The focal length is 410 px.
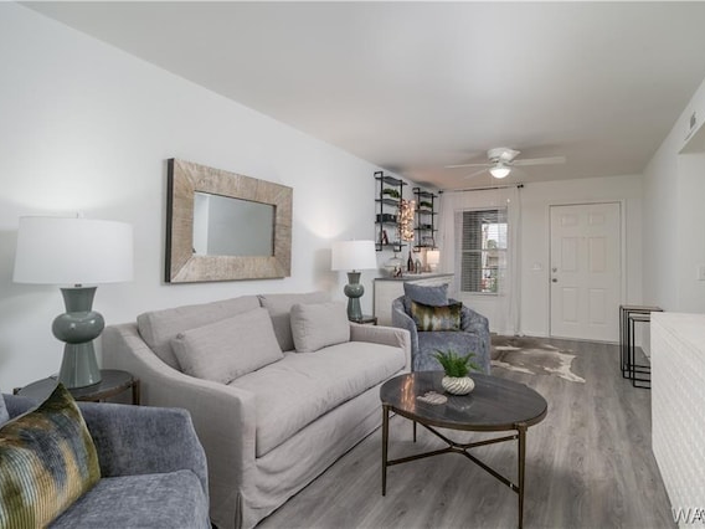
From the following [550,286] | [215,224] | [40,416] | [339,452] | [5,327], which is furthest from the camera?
[550,286]

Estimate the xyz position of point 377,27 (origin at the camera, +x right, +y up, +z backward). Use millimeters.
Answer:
(126, 1169, -2019)

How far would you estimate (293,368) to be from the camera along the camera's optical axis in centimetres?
246

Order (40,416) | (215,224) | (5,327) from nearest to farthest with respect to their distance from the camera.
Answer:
(40,416) → (5,327) → (215,224)

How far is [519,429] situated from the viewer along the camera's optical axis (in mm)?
1771

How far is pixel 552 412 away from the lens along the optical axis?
3.07 metres

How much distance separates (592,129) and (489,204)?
2.65m

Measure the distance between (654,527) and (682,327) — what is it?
894 millimetres

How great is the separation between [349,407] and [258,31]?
2.13 m

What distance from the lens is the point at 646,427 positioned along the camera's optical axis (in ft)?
9.22

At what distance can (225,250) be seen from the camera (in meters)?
3.00

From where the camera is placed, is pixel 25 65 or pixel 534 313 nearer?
pixel 25 65

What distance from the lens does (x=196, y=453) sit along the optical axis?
1402 millimetres

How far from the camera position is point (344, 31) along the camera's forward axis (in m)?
2.06

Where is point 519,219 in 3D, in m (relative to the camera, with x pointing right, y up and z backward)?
(2.48, 0.67, -6.05)

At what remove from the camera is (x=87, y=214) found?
2.20m

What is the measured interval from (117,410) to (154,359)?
2.34ft

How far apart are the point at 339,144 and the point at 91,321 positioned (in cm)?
289

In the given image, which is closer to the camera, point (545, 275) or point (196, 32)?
point (196, 32)

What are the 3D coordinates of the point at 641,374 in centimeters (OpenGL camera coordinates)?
(294, -112, -415)

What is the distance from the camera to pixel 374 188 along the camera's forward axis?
4975mm

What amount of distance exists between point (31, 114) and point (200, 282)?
1.29 meters

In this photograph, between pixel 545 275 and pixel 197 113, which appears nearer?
pixel 197 113
